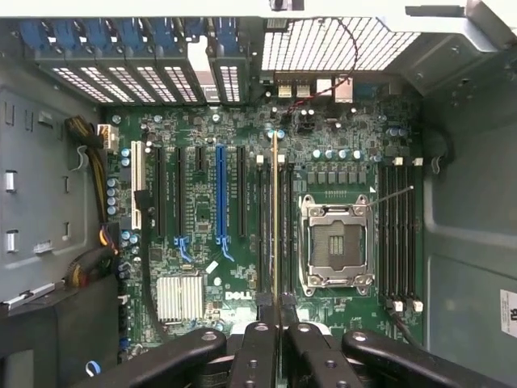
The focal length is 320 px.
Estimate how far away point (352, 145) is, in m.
0.325
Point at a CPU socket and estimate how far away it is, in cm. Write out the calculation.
Position in the image: (334, 232)
Edge pixels: (335, 205), (336, 286)
Apparent span = √((336 − 335)² + (286 − 205)²) = 81 px
Physical span ≈ 8.2 cm
Depth = focal length × physical span ÷ apparent span = 320 × 8.2 ÷ 81 = 32.4 cm
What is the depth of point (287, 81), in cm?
30.2
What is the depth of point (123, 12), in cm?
17.1
